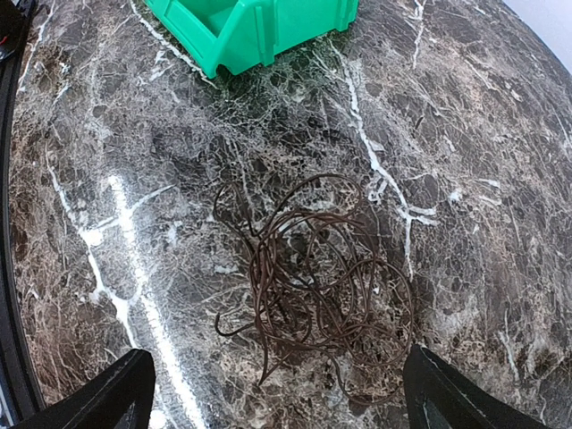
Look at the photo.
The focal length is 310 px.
Estimate the distance between the camera and the surface at (291,74). Use m.

Depth: 0.252 m.

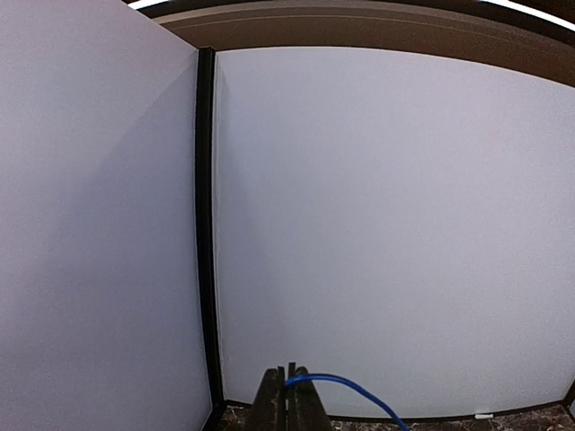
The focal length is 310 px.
Estimate the distance between the camera and the surface at (135,236). Use m.

Depth: 0.449 m.

